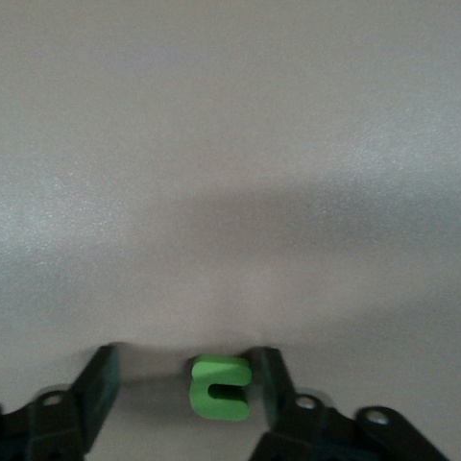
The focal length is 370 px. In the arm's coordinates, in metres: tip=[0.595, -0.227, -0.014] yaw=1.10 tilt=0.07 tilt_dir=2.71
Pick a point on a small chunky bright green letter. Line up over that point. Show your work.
Small chunky bright green letter: at (220, 388)
Going straight down, the gripper lands at: (189, 375)
Error right in the picture ≈ 0.014 m
Error up in the picture ≈ -0.002 m
Picture right, in the arm's axes = (cos(yaw), sin(yaw)) = (cos(1.10), sin(1.10)) = (0.454, 0.891)
Picture up, in the arm's axes = (-sin(yaw), cos(yaw)) = (-0.891, 0.454)
Move = error right × picture right + error up × picture up = 0.014 × (0.454, 0.891) + (-0.002) × (-0.891, 0.454) = (0.008, 0.012) m
New position = tip + move = (0.595, -0.227) + (0.008, 0.012) = (0.603, -0.215) m
Distance to move = √(0.008² + 0.012²) = 0.014 m
Lined up before moving (within 0.02 m)? 0.014 < 0.02, so yes
